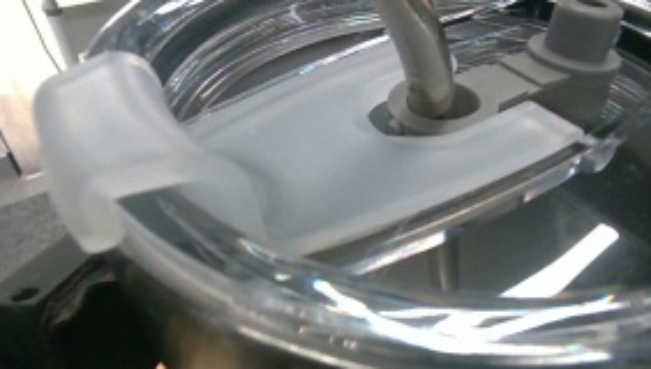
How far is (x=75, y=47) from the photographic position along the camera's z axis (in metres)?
1.698

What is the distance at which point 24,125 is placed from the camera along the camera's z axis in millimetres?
1876

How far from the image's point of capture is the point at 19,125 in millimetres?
1876

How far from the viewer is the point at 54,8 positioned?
1614 mm
